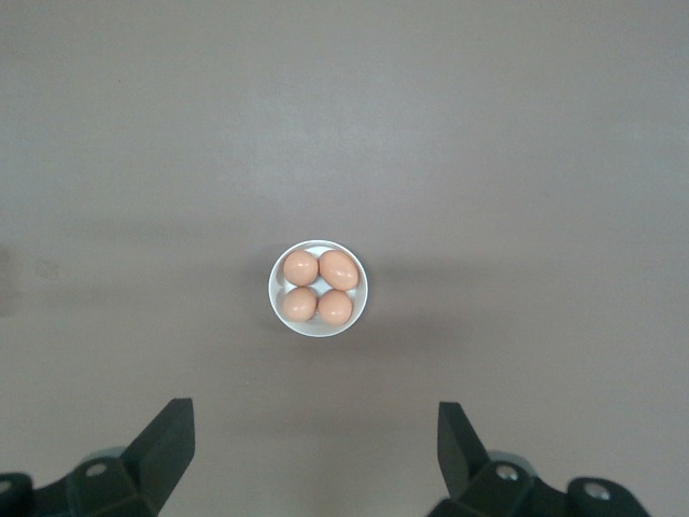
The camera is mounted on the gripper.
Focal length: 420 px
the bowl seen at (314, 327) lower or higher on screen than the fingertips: higher
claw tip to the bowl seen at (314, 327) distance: 14 inches
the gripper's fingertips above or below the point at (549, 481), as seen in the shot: above
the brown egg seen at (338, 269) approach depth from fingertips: 13 inches
